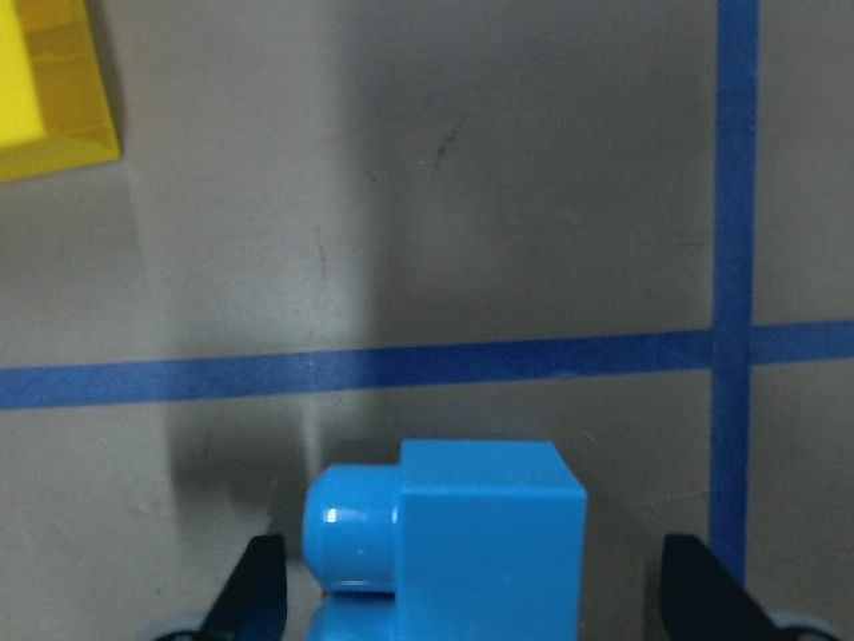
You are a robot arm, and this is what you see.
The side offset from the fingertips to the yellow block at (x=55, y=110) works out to 8.3 cm to the left.
